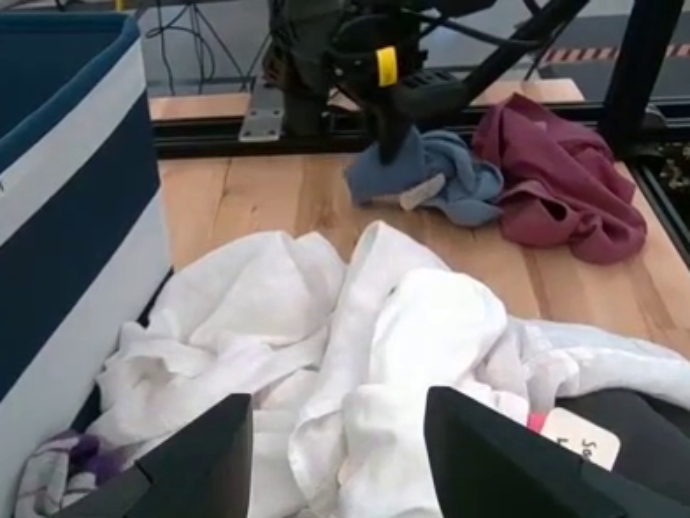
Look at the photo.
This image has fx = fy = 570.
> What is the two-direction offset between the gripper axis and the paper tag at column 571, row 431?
The alignment correction needed for the paper tag at column 571, row 431 in gripper coordinates is 5.1 inches right and 3.6 inches down.
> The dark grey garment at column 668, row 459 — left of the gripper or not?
no
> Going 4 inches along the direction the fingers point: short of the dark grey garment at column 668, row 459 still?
yes
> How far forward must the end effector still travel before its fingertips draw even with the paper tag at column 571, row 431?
Along where the gripper points, the separation between its tips and the paper tag at column 571, row 431 is 5.9 inches.
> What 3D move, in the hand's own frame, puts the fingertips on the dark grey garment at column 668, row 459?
Measured from the fingertips in gripper coordinates, the dark grey garment at column 668, row 459 lies 7.4 inches right, 4.5 inches down and 6.3 inches forward.
